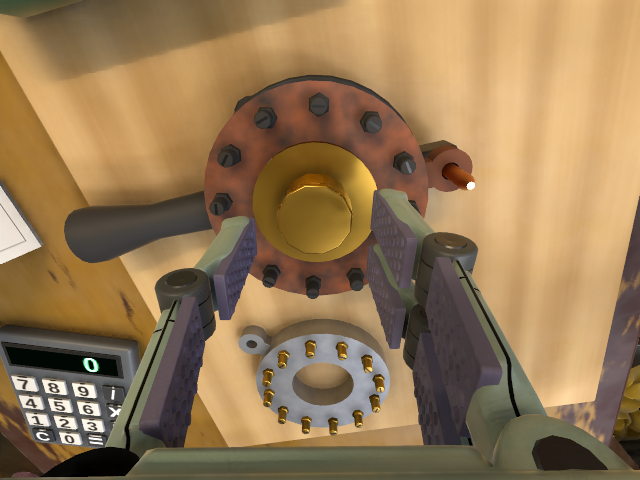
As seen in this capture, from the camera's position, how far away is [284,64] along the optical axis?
0.21m

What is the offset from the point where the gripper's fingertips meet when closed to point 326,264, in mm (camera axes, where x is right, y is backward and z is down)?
(7, -75, 10)

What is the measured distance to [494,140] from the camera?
0.23m

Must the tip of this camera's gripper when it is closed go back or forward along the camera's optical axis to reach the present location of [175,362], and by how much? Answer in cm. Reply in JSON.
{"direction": "back", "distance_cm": 6.2}

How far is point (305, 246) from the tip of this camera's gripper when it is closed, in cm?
4.1

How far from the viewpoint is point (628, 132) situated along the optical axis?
224mm

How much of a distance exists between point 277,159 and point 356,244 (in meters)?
0.07

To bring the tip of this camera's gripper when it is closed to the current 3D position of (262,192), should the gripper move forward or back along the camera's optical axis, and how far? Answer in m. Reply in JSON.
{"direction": "forward", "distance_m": 0.049}

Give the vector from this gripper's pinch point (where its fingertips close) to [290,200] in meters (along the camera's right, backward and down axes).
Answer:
(-0.012, -0.029, -0.025)

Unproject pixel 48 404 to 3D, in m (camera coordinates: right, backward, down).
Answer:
(-0.298, -0.352, 0.180)

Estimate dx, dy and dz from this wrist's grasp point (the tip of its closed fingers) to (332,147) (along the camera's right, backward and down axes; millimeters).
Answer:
(9, -38, -54)

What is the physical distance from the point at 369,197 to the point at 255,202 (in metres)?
0.07

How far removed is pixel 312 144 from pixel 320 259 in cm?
6.9

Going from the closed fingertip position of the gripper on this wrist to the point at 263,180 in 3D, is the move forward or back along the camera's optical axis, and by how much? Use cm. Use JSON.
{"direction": "forward", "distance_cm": 4.6}

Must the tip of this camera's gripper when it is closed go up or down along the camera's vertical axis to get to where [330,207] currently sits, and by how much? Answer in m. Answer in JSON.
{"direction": "up", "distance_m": 0.022}

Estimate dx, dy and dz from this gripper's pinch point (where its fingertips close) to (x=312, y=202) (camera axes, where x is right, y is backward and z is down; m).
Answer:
(-0.001, -0.029, -0.024)

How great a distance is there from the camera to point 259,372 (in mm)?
306

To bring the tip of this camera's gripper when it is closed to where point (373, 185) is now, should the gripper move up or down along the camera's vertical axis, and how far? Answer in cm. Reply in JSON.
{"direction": "up", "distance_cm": 3.6}

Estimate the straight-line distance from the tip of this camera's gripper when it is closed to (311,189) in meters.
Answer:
0.04

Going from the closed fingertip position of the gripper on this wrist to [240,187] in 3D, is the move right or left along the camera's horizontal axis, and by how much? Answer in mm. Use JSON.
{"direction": "left", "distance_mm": 43}
